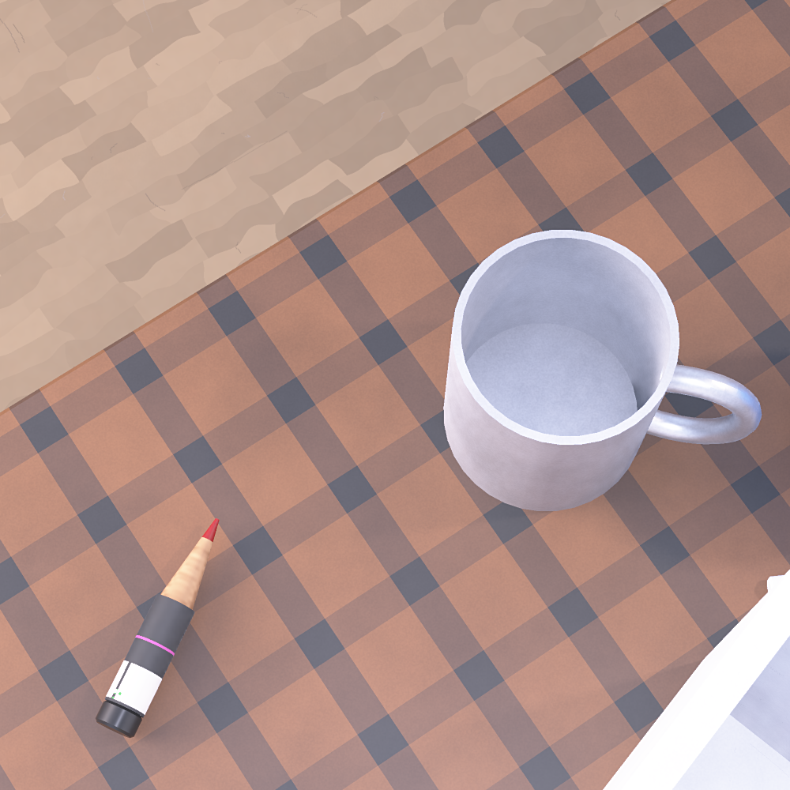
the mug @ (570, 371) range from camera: 77 cm
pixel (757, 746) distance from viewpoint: 73 cm
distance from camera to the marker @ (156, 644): 72 cm
